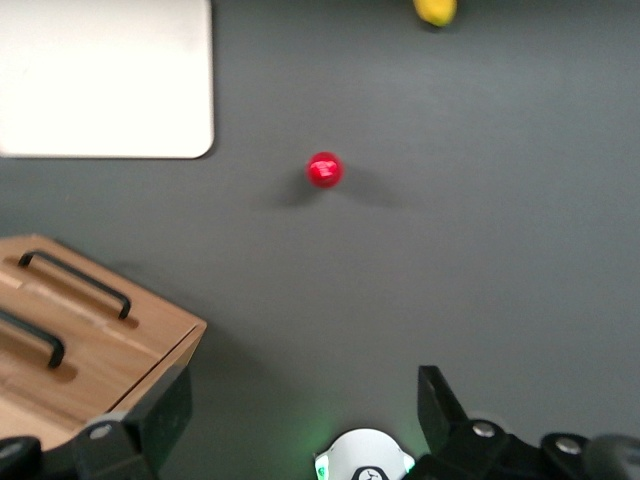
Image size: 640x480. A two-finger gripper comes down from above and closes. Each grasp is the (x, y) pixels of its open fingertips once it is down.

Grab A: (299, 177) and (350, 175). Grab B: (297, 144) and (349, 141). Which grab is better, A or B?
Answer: A

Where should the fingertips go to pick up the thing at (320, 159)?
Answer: [[301, 164], [347, 177]]

